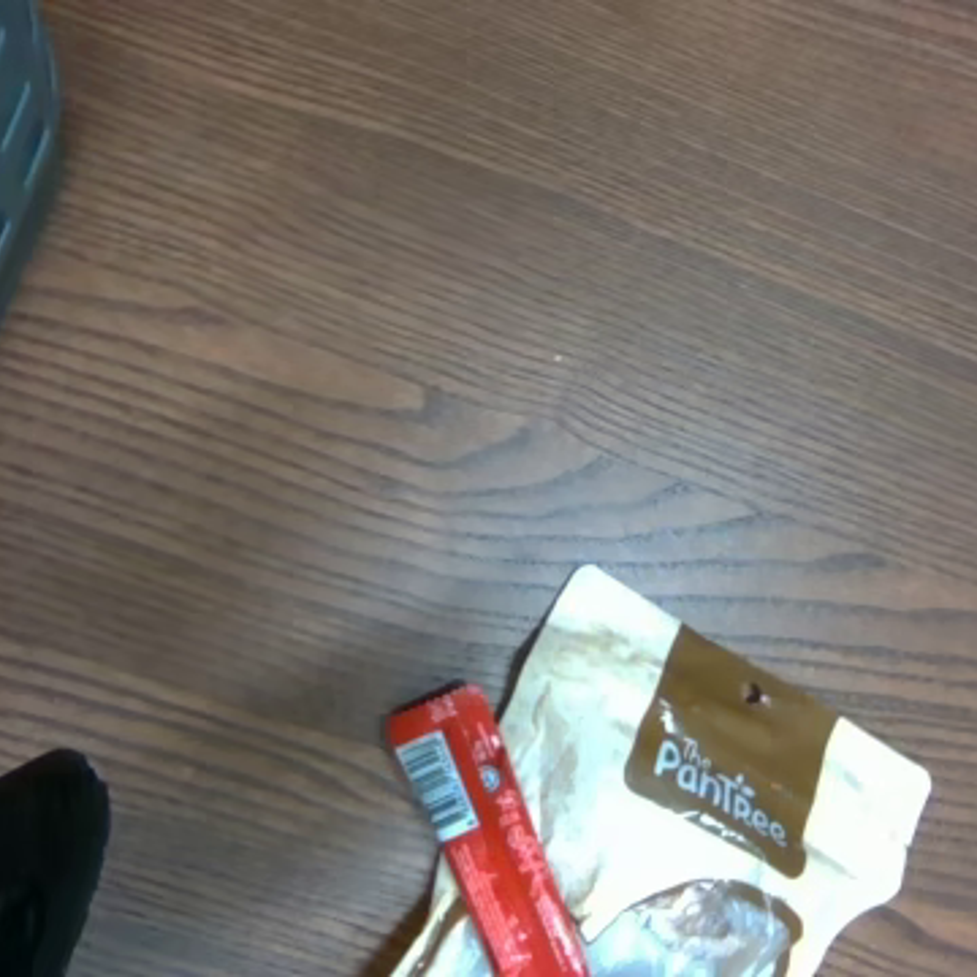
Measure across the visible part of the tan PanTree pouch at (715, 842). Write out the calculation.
Actual span ≈ 13.6 cm
Endpoints: (506, 716), (846, 921)
Span in the image = √((846 − 506)² + (921 − 716)²) = 397 px
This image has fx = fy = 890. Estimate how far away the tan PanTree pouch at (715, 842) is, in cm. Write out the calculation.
Depth = focal length × actual span / span in the image = 890 × 13.6 / 397 = 30.5 cm
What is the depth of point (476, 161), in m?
0.327
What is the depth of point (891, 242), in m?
0.359
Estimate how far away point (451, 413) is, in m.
0.312
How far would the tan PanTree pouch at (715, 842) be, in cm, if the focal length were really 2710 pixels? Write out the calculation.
Depth = focal length × actual span / span in the image = 2710 × 13.6 / 397 = 92.8 cm
